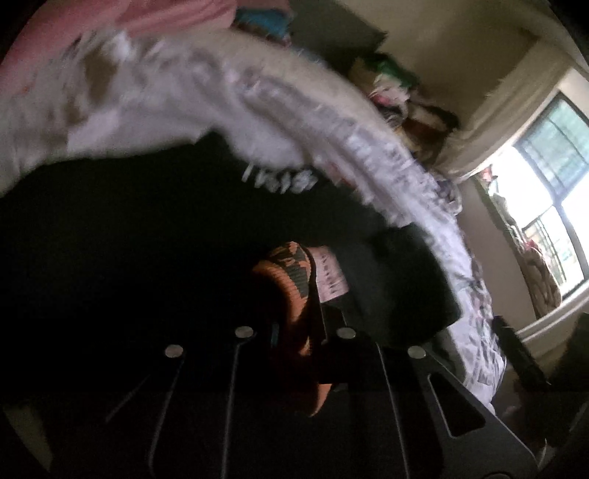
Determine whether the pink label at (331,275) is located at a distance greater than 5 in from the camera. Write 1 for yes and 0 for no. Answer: 1
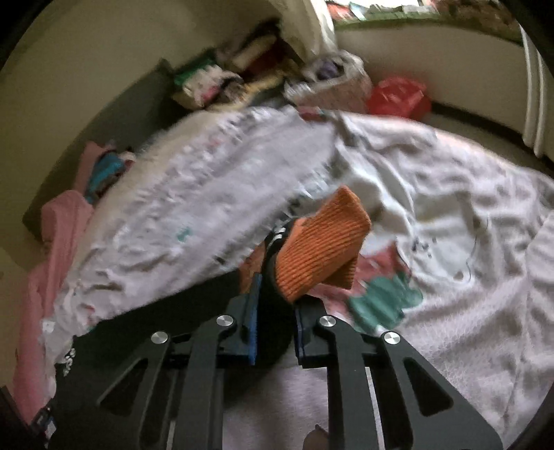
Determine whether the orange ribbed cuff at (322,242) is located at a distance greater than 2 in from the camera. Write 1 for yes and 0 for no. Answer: 1
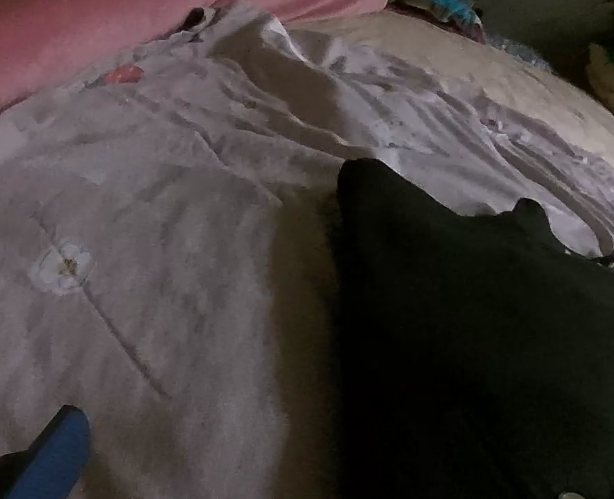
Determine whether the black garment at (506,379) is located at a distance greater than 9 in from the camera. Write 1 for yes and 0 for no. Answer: 0
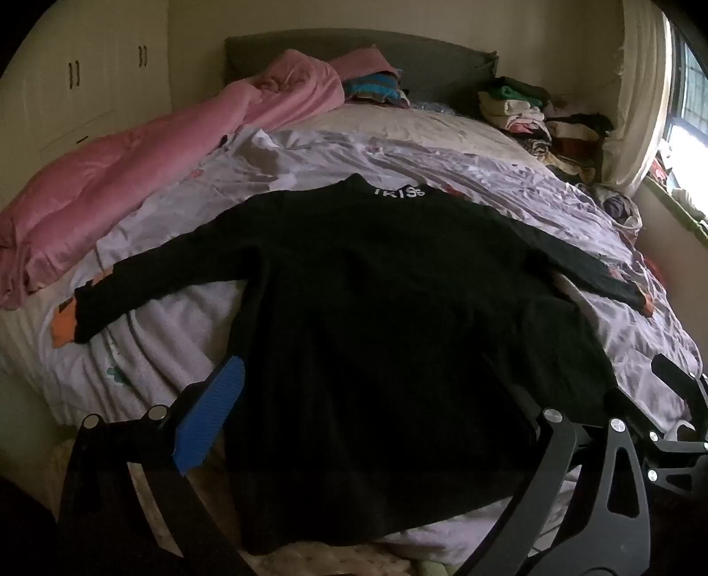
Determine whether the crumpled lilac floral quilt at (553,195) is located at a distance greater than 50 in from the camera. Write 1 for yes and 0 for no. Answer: 0
